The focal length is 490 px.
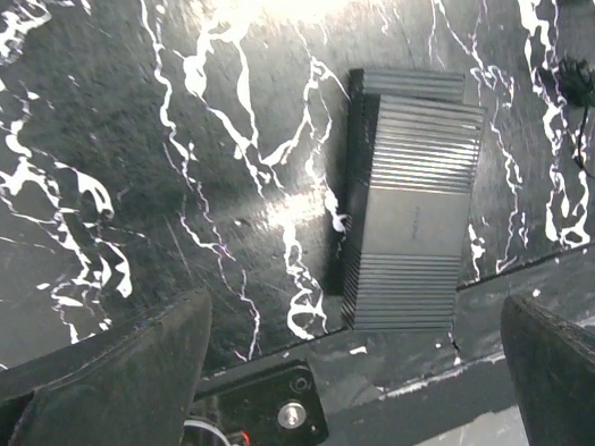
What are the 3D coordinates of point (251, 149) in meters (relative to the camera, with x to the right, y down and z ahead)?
(-0.027, -0.045, 0.309)

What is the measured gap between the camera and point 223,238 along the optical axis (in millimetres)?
319

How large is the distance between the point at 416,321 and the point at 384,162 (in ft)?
0.33

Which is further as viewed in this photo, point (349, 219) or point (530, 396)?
point (349, 219)

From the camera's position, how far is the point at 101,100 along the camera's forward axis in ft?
0.95

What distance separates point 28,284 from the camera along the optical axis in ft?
1.01

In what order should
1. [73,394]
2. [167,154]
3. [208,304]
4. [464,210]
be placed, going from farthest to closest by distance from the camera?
[167,154], [464,210], [208,304], [73,394]

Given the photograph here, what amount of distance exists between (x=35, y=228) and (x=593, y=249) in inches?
15.53

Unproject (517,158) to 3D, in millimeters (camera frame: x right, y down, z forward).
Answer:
(158, -47, 338)

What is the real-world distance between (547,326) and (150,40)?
26.0cm

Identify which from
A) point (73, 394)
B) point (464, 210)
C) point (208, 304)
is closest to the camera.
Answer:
point (73, 394)

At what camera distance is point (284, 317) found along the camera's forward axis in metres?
0.34

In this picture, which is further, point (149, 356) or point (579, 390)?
point (149, 356)

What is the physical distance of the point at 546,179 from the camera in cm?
34.5

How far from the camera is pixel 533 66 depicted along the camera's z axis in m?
0.32

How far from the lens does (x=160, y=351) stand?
118mm

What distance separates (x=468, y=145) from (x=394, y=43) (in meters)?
0.09

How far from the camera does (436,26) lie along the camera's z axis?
30.8 centimetres

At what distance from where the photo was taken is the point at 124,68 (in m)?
0.29

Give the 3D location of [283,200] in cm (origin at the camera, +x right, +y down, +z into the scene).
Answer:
(-0.8, -1.4, 31.9)

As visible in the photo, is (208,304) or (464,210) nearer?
(208,304)

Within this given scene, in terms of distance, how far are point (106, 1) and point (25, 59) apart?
5.2 centimetres

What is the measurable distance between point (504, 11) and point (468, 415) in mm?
306
